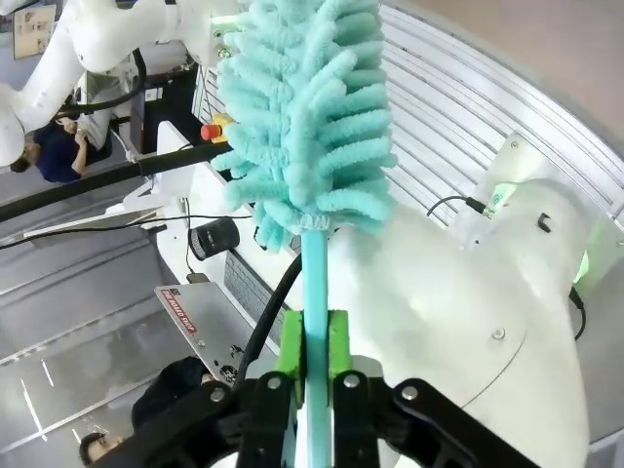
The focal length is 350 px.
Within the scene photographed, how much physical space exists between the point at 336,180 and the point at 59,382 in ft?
9.879

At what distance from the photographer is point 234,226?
81.3cm

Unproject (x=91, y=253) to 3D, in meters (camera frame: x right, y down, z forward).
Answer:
(-2.203, 0.128, 3.043)

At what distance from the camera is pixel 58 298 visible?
256.9cm

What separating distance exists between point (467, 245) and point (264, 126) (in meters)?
0.463

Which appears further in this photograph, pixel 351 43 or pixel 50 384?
pixel 50 384

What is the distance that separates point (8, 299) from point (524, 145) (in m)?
3.639

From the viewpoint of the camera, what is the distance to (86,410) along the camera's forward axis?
2.042m

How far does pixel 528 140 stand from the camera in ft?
1.357

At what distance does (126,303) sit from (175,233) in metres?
2.217

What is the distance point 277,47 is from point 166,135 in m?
0.936

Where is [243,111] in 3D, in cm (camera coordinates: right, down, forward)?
(-2.8, -5.2, 13.3)

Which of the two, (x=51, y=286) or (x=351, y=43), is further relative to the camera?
(x=51, y=286)

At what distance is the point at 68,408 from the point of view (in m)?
1.973

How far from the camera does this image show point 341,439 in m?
0.086

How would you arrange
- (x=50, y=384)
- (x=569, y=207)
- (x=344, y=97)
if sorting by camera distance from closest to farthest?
(x=344, y=97)
(x=569, y=207)
(x=50, y=384)

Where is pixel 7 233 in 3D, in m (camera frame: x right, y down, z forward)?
(-3.152, -0.079, 2.670)

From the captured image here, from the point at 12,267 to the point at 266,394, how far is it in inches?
148.73

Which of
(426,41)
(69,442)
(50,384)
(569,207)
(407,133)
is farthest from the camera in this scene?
(50,384)

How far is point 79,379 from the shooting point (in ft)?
7.213

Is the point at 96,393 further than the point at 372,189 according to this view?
Yes

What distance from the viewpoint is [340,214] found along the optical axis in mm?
134

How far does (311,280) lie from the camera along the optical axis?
0.138 m
